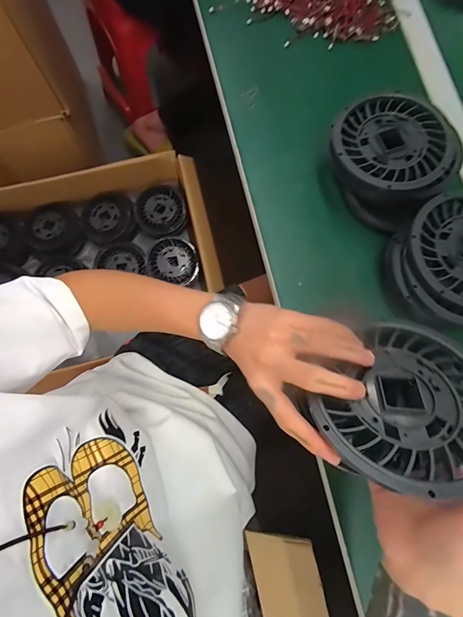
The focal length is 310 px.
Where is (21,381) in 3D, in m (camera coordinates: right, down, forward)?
(-0.201, 0.070, 0.298)

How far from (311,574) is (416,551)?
0.86 m

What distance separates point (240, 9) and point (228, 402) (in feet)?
2.01

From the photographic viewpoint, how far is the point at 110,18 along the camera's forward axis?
1004 millimetres

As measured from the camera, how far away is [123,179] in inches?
31.90

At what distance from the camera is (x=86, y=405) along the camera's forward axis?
340 millimetres

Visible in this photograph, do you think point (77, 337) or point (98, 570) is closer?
point (98, 570)

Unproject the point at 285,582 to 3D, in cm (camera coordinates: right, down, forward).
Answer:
(15.2, 77.4, 87.9)

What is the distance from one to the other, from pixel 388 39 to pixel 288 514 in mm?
893

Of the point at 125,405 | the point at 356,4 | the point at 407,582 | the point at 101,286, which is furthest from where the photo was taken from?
the point at 356,4

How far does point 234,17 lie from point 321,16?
0.13 meters

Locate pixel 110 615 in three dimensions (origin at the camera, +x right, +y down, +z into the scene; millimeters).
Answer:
(-88, 224, 227)

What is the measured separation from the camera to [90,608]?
220 mm

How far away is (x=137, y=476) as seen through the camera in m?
0.35

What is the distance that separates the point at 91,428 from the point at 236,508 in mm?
207

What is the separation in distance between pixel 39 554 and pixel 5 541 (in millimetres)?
30

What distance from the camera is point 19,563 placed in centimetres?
19.4

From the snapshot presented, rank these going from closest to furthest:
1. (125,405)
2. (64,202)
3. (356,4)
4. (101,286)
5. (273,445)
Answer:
(101,286), (125,405), (356,4), (273,445), (64,202)

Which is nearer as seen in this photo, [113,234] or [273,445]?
[273,445]

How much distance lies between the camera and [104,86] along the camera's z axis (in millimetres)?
1358

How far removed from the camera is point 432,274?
1.107ft

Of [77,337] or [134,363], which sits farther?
[134,363]

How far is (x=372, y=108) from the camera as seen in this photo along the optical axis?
39.1 centimetres
